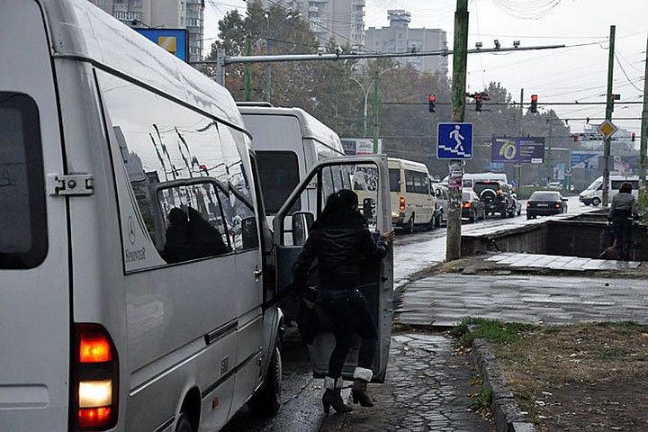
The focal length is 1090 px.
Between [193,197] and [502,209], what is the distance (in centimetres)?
5521

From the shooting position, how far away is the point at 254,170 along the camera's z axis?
8.20 meters

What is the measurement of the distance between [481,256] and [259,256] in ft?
55.7

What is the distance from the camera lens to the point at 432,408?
8805 millimetres

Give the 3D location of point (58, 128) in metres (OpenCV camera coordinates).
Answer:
(-1.02, -0.34, 4.18)

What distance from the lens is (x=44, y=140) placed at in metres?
4.18

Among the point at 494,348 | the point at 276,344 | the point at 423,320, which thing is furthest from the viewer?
the point at 423,320

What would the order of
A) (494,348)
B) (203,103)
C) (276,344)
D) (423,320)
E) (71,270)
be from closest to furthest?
(71,270), (203,103), (276,344), (494,348), (423,320)

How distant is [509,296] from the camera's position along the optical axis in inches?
652

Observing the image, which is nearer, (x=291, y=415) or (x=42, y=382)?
(x=42, y=382)

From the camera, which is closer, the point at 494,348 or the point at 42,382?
the point at 42,382

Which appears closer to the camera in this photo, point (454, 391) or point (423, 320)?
point (454, 391)

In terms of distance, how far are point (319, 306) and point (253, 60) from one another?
75.4ft

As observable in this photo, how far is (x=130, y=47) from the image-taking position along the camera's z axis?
5.10 m

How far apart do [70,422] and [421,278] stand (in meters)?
15.9

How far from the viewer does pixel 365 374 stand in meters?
8.20

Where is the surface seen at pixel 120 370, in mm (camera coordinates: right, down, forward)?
(-800, 606, 4289)

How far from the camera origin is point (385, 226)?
26.9 ft

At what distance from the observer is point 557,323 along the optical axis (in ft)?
43.6

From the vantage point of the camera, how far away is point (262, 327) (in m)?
7.68

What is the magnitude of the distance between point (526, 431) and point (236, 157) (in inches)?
103

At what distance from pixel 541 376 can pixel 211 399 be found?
160 inches

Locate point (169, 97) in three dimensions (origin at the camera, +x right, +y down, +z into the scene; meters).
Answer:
(-0.80, -0.61, 5.65)
